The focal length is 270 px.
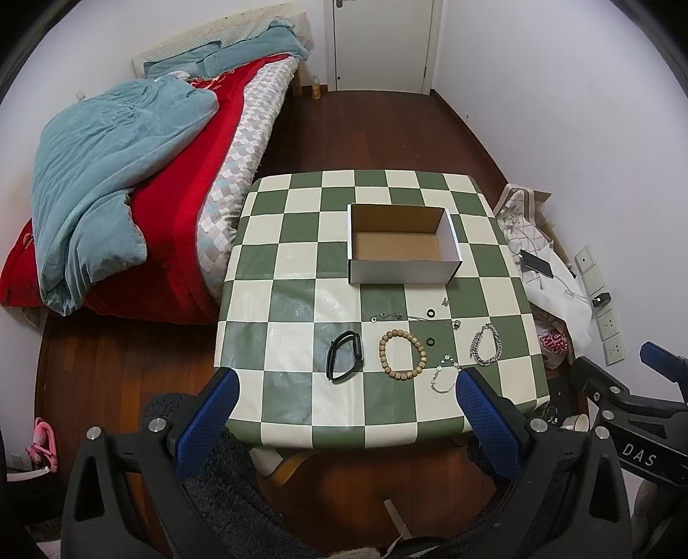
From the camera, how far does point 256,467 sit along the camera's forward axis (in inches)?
14.83

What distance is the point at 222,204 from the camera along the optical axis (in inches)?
21.41

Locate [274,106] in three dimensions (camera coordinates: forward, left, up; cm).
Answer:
(89.1, 30.2, 78.6)

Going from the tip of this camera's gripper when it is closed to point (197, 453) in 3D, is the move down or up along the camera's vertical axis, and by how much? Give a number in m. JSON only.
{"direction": "down", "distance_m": 0.020}

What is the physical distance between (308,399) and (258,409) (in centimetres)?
7.9

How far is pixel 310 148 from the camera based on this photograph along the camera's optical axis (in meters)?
1.385

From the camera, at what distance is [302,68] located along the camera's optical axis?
1630mm

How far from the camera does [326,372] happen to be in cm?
37.5

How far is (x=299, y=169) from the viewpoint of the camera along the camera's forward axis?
50.81 inches

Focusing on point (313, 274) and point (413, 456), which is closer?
point (313, 274)

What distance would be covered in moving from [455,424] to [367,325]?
0.211 meters

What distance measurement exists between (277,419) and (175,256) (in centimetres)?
40.6

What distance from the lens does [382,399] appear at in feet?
1.189

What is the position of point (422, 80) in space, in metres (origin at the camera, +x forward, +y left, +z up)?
(1.753, -0.697, 1.920)

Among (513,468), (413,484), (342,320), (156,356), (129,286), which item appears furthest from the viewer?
(156,356)

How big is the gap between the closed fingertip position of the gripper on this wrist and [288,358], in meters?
0.284

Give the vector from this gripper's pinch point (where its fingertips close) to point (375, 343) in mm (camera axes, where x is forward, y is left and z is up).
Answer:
(273, -45, -45)

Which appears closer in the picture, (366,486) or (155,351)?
(366,486)

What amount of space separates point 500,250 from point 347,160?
3.607ft

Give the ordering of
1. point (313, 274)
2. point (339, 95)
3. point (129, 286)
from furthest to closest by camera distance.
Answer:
point (339, 95) > point (129, 286) > point (313, 274)

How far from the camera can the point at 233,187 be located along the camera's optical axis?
585mm

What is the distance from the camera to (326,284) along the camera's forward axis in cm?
45.2

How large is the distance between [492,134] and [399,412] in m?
1.602

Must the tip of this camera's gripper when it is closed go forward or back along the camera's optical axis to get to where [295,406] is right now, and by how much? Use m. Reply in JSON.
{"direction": "forward", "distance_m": 0.226}

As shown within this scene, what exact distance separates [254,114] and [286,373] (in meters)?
0.898

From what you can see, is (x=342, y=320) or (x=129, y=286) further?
(x=129, y=286)

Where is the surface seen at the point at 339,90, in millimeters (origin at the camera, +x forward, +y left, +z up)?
(1879, 64, 1814)
